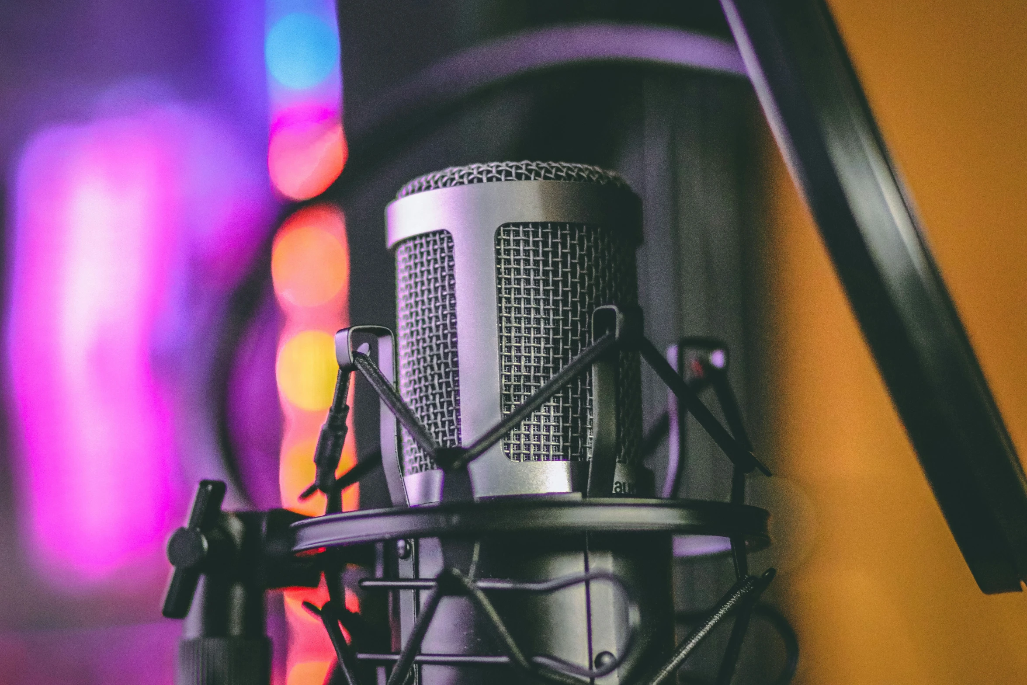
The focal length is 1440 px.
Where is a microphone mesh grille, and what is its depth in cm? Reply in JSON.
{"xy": [428, 342], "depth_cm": 31.5}
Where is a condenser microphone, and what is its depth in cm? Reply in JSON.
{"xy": [512, 318], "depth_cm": 30.7}
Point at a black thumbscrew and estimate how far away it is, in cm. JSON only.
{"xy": [192, 548], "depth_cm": 31.3}
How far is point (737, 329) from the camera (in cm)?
45.0
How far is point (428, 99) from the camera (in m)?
0.37
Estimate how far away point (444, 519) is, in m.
0.28
